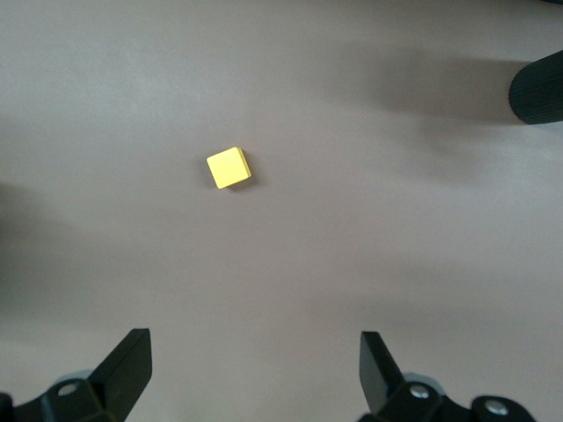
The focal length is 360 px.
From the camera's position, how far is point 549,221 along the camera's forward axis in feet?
1.89

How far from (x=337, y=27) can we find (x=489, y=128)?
287 millimetres

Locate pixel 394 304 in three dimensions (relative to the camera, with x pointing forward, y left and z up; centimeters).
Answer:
(60.4, -19.3, -15.9)

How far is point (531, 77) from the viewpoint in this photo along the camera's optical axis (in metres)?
0.49

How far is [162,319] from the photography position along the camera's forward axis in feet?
2.03

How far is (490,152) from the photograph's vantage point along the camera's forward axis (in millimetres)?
564

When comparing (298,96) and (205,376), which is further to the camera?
(205,376)

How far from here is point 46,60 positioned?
1.841ft

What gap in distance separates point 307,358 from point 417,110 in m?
0.46

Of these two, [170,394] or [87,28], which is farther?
[170,394]

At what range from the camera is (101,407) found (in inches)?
4.37

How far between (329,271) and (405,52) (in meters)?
0.37

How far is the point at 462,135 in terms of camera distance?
56.1cm

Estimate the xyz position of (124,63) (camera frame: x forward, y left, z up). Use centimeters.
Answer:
(55.9, 24.7, 23.3)

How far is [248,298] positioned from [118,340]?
24.6 centimetres

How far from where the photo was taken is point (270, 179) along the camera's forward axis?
580mm

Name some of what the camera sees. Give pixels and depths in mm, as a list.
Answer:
- yellow block (228, 167): 529 mm

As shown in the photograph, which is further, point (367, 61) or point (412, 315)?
point (412, 315)
